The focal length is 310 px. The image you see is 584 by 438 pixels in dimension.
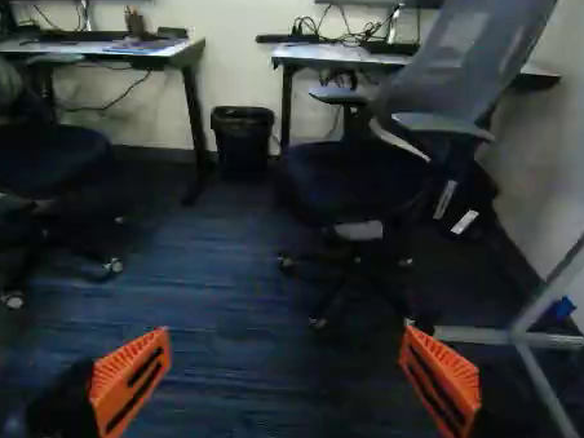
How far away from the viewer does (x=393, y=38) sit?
69.62 inches

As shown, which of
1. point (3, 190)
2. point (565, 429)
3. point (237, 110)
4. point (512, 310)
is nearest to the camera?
point (565, 429)

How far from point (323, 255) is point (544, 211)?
973mm

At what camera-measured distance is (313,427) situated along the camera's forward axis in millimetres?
841

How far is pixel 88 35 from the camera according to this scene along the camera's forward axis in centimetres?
172.5

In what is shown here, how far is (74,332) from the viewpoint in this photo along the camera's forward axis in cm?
105.2

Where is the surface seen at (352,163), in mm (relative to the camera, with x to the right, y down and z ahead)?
(199, -181, 1082)

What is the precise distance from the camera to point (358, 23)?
180.2cm

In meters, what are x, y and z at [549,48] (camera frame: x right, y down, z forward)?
(1.146, -0.751, 1.512)

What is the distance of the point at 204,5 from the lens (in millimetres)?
1796

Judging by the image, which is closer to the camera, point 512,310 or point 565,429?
point 565,429

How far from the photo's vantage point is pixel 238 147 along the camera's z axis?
1.968m

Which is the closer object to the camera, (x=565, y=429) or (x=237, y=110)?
(x=565, y=429)

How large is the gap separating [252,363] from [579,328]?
1.220 metres

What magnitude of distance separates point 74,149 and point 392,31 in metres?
1.596

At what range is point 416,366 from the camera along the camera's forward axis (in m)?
0.157

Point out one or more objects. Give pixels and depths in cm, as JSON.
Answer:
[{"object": "small black plastic waste bin", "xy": [244, 140], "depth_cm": 194.6}, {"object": "desk", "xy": [100, 49], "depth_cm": 139.2}, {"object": "matching high-backed chair", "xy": [455, 60], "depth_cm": 94.5}, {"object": "grey metal stand", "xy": [552, 293], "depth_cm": 92.0}]

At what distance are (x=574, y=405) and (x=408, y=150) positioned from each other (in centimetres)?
100.9
